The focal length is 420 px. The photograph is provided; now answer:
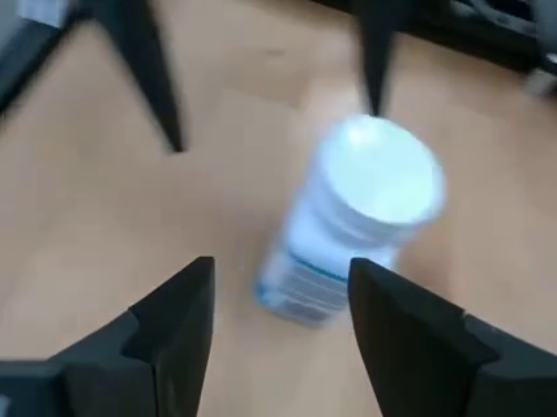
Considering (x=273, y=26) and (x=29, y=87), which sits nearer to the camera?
(x=29, y=87)

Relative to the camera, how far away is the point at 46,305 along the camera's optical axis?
0.167 meters

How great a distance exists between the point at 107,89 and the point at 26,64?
0.151ft

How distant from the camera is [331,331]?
0.192 meters

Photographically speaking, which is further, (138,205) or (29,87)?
(29,87)

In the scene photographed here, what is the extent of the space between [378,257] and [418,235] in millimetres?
100

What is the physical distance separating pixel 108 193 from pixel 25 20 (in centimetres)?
13.3

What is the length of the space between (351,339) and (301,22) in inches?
8.83

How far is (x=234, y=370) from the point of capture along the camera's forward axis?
0.172 meters

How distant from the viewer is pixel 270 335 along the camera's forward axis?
0.603ft

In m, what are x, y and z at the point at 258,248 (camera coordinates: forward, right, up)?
(0.205, -0.010, -0.019)

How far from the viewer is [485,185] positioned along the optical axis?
264 millimetres

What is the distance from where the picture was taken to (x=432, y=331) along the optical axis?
2.83 inches

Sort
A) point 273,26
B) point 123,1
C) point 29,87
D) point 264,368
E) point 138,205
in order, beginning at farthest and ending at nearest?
point 273,26 > point 29,87 > point 138,205 > point 264,368 > point 123,1

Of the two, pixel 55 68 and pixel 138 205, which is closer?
pixel 138 205

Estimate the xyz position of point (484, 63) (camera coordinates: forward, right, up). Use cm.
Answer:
(33.1, 15.4, 10.9)

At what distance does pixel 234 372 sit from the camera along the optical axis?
17.2 cm

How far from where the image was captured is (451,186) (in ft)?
0.842

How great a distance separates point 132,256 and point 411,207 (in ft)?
0.400

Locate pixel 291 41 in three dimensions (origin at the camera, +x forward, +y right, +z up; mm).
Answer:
(293, 8, 115)

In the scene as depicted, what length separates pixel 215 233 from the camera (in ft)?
0.666

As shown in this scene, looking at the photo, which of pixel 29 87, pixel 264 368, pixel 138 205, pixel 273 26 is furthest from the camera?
pixel 273 26

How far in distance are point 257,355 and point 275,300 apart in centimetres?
2.5
